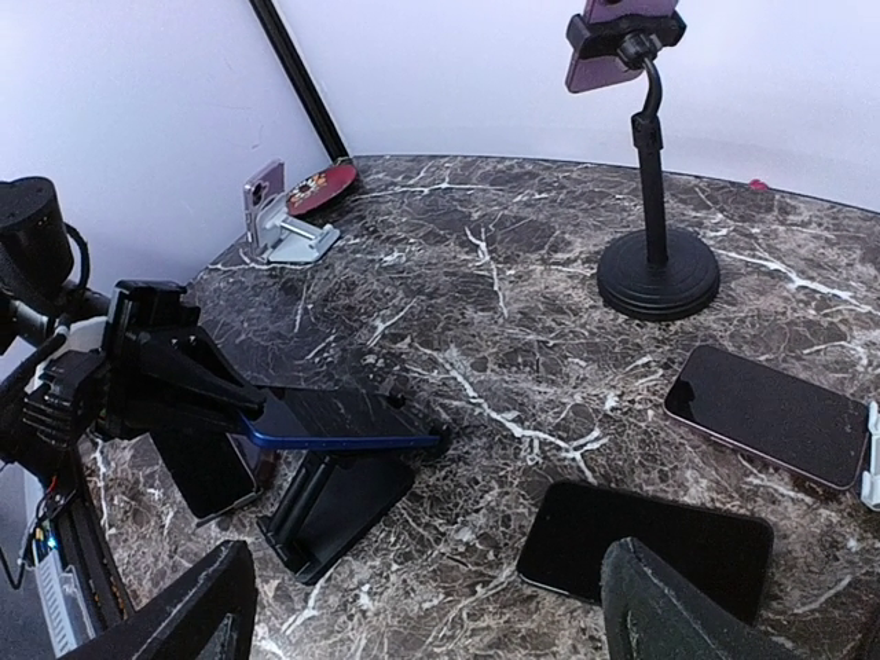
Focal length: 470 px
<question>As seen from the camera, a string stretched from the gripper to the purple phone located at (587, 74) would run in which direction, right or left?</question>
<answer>right</answer>
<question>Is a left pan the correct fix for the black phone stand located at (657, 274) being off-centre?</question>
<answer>no</answer>
